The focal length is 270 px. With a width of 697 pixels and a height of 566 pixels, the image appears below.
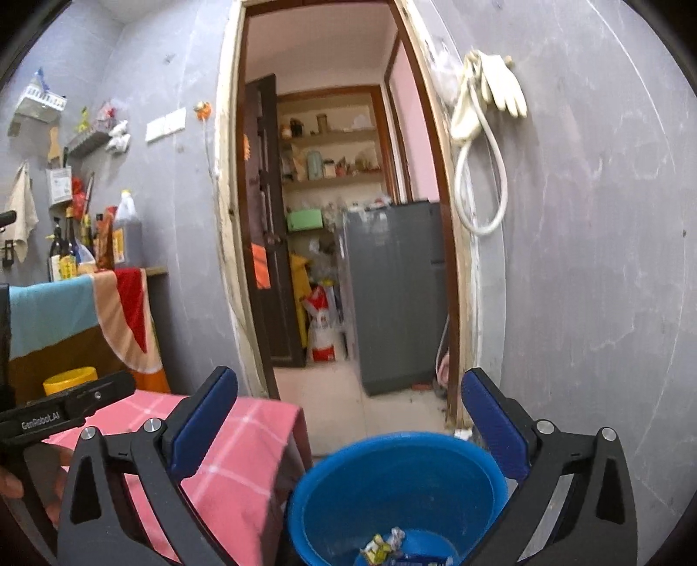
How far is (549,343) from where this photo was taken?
53.3cm

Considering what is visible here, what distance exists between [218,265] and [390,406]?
0.92m

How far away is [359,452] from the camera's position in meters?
0.36

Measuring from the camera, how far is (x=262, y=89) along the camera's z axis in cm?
137.8

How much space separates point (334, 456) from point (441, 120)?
929mm

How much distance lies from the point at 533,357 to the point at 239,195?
3.304 ft

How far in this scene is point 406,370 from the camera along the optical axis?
1.20 metres

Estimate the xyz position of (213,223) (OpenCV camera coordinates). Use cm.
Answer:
(-39.3, -19.9, 70.7)

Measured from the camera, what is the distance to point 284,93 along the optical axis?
5.642 ft

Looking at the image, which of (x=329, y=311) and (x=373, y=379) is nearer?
(x=373, y=379)

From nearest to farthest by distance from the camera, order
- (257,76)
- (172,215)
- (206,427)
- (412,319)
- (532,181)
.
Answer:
(206,427), (532,181), (172,215), (412,319), (257,76)

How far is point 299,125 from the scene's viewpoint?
1839 mm

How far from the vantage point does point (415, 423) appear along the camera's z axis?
96.3 cm

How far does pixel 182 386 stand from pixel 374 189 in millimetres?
1854

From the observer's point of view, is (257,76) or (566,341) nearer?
(566,341)

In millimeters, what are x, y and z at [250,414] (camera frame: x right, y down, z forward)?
(-131, 170, 322)

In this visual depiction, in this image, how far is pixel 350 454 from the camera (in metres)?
0.36
